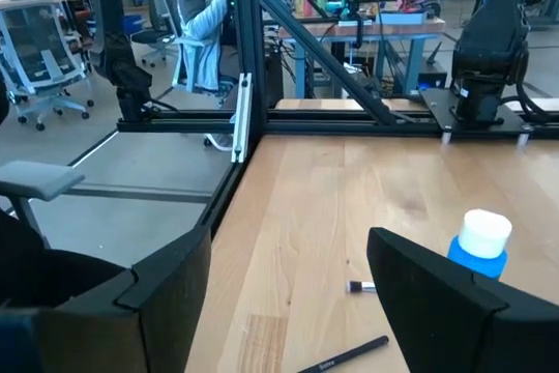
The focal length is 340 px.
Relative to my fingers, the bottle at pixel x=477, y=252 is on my right.
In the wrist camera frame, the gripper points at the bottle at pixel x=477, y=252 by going down.
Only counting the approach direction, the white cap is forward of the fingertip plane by 0.094m.
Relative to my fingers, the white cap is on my right.
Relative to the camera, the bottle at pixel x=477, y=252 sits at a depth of 0.220m.
